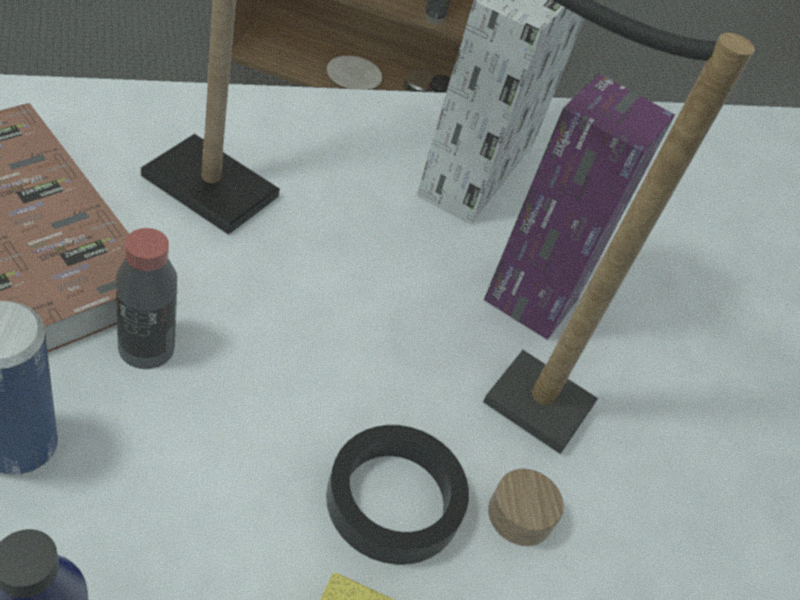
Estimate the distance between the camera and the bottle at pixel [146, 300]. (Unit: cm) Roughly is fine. 68 cm
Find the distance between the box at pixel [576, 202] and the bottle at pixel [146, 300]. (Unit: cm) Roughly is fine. 34 cm
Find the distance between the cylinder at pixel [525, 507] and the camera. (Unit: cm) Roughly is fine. 70 cm
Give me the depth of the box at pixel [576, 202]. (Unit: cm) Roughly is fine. 74 cm
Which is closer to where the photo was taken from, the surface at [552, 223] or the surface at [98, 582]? the surface at [98, 582]
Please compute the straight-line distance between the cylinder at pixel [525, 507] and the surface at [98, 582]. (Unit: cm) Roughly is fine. 30 cm
